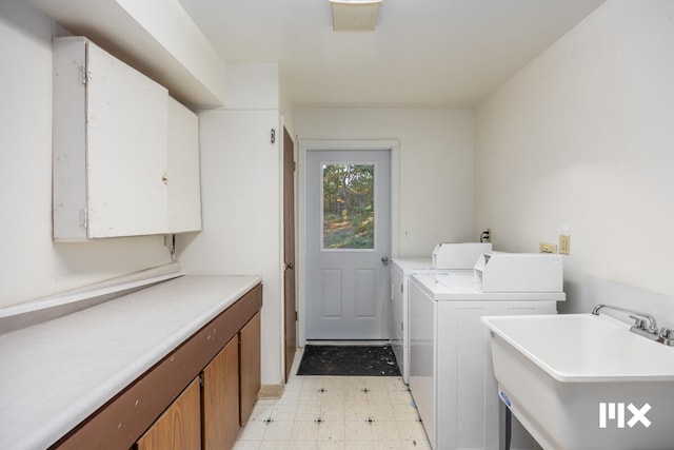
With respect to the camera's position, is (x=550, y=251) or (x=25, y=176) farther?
(x=550, y=251)

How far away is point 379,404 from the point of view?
2.30 metres

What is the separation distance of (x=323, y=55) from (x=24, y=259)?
1.90 metres

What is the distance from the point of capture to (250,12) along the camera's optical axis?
171cm

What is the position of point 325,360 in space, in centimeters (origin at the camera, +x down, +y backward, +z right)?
(123, -297, -10)

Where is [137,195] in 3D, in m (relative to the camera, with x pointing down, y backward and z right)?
(-0.14, -1.57, -0.95)

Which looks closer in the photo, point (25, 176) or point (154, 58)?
point (25, 176)

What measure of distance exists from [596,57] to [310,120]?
7.40 ft

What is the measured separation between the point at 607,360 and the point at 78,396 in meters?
1.87

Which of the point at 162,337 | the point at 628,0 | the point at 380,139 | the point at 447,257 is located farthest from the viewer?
the point at 380,139

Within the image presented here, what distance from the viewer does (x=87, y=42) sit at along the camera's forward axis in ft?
4.26

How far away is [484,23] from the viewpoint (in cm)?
181

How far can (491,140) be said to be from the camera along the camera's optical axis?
2879mm

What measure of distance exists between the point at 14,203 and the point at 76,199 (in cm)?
18

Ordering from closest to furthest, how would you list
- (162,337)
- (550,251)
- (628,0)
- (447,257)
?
1. (162,337)
2. (628,0)
3. (550,251)
4. (447,257)

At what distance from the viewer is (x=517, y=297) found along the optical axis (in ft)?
5.82

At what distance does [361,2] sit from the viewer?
5.21 ft

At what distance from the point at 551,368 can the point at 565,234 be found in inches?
45.0

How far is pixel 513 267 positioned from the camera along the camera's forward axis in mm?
1773

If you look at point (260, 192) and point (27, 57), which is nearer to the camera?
point (27, 57)

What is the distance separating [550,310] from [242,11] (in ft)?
7.47

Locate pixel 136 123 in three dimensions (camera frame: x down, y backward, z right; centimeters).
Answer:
(-48, -156, -95)

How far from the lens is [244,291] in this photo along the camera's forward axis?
1.93 meters
